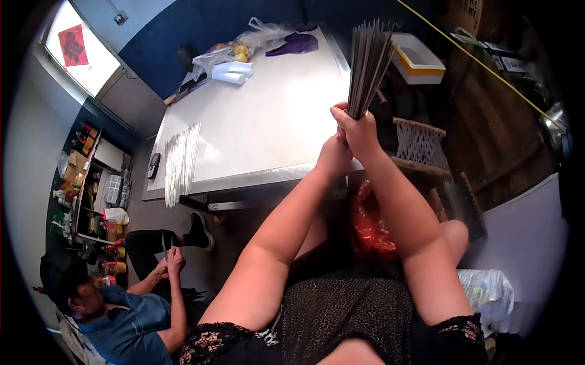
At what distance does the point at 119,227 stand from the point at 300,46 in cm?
200.8

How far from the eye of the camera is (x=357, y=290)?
251 mm

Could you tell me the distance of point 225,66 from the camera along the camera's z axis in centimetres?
66.6

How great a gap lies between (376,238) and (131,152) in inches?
92.28

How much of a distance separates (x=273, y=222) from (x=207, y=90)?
69.3cm

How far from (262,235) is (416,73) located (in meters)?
0.945

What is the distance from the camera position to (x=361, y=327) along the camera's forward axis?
0.184 m

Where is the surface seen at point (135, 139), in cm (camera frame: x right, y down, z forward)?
(-167.6, -40.2, 148.7)

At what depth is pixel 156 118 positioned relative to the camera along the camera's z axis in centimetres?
153.2

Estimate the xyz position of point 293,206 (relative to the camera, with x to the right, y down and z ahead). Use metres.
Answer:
(0.006, 0.055, 0.337)

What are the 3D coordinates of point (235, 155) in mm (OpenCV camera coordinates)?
(-160, -63, 532)

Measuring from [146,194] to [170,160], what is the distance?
18.7 centimetres

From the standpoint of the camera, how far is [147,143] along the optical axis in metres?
1.562

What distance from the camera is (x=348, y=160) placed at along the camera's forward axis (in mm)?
382

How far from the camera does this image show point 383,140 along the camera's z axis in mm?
1022

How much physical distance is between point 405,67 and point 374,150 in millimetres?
733

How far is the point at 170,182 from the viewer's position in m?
0.562

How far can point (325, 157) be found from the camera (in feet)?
1.264
